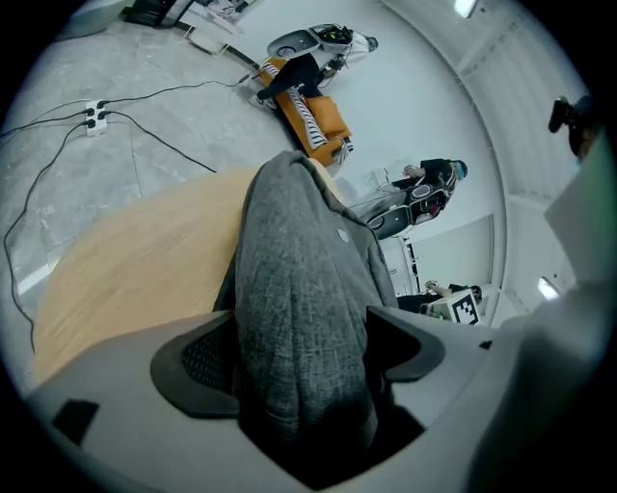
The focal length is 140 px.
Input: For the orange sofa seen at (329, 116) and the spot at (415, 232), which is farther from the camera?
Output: the spot at (415, 232)
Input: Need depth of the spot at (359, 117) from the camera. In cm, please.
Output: about 149.9cm
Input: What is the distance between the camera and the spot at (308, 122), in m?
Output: about 1.282m
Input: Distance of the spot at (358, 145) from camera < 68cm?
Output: no
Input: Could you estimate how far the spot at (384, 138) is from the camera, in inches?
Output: about 59.4in
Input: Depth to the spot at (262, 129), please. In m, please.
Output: about 1.109m
